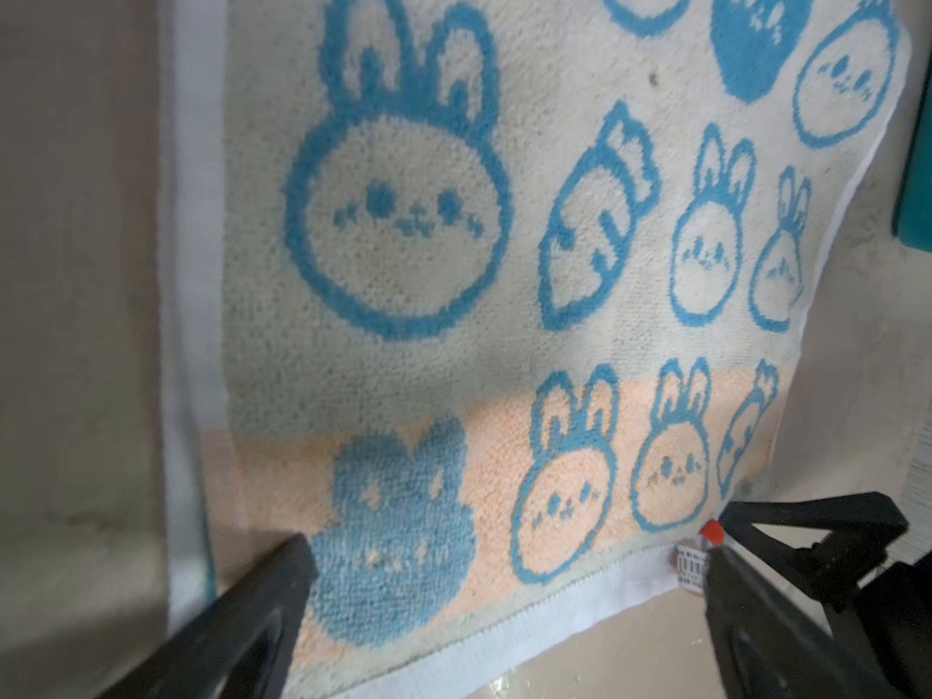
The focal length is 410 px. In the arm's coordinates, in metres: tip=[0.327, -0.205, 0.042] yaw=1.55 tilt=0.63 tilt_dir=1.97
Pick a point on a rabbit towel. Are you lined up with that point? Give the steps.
Rabbit towel: at (509, 195)
Spot straight below the gripper: (449, 510)
Error right in the image ≈ 0.016 m
Error up in the image ≈ 0.079 m
Image right, in the arm's axes = (cos(yaw), sin(yaw)) = (cos(1.55), sin(1.55)) = (0.021, 1.000)
Image up, in the arm's axes = (-sin(yaw), cos(yaw)) = (-1.000, 0.021)
Move = error right × image right + error up × image up = 0.016 × (0.021, 1.000) + 0.079 × (-1.000, 0.021) = (-0.079, 0.018) m
Target = tip + move = (0.327, -0.205) + (-0.079, 0.018) = (0.248, -0.187) m
Distance to move = √((-0.079)² + 0.018²) = 0.081 m
Lined up (within 0.02 m)? 0.081 ≥ 0.02, so no
